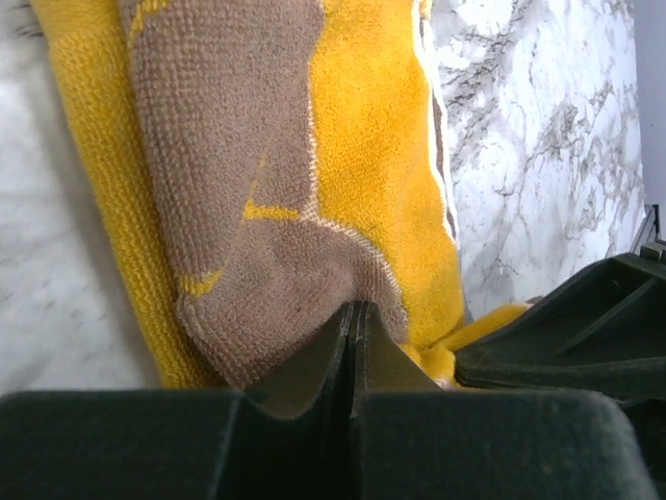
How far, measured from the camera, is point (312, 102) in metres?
0.13

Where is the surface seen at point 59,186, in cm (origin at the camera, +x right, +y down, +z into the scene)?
(-5.6, -1.3, 9.8)

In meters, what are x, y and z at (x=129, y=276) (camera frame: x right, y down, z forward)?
(-0.044, 0.006, 0.103)

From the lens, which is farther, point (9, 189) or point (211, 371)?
point (211, 371)

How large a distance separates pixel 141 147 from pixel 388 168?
7.8 cm

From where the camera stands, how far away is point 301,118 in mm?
125

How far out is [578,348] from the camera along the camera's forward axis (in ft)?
0.49

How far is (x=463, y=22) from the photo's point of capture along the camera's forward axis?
0.717 feet

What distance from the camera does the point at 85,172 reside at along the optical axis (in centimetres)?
10.1

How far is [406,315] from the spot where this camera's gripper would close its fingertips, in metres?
0.02

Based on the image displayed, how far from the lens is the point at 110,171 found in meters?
0.10

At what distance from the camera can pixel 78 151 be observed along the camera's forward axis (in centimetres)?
10.0

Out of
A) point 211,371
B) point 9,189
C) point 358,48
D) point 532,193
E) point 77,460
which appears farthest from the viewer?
point 532,193

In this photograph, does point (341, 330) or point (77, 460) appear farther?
point (341, 330)

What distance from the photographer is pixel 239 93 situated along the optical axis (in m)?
0.11

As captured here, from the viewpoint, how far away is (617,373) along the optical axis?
0.428 feet

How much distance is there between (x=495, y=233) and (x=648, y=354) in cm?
11.9

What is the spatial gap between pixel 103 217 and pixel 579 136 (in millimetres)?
380

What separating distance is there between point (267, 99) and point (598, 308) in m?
0.14

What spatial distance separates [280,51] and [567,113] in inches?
12.12

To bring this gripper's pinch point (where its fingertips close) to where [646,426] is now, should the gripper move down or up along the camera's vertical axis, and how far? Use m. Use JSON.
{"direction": "down", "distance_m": 0.038}

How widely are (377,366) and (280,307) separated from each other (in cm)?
4.0

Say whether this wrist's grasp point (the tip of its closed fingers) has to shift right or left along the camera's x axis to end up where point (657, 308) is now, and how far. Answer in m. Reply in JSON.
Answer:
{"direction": "right", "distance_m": 0.108}

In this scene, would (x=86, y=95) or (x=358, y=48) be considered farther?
(x=358, y=48)

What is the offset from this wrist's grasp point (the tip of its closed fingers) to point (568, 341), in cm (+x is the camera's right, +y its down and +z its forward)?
(7.7, 1.2, 0.5)

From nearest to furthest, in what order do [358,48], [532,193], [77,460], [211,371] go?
[77,460], [211,371], [358,48], [532,193]

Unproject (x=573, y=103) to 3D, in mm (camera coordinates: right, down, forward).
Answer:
(199, -121, 354)
